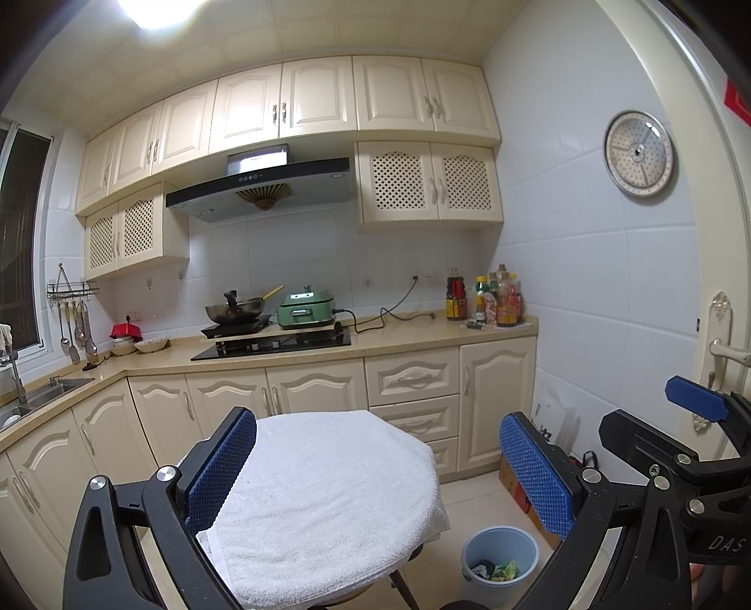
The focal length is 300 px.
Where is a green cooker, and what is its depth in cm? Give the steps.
Pixel: (309, 308)
Opposite edges: (276, 310), (334, 302)
Apparent span = sqrt((334 - 276)^2 + (310 - 302)^2) = 59 px
Real span ≈ 26.9 cm
Depth = focal length * real span / apparent span = 300 * 26.9 / 59 = 136.8 cm
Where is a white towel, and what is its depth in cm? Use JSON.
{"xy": [332, 500], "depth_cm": 37.7}
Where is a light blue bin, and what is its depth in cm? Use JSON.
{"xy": [501, 543], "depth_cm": 79.9}
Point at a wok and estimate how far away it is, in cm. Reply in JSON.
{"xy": [233, 312], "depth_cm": 126.7}
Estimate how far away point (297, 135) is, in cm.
115.9
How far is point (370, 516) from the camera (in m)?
0.35
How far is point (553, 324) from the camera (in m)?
1.10
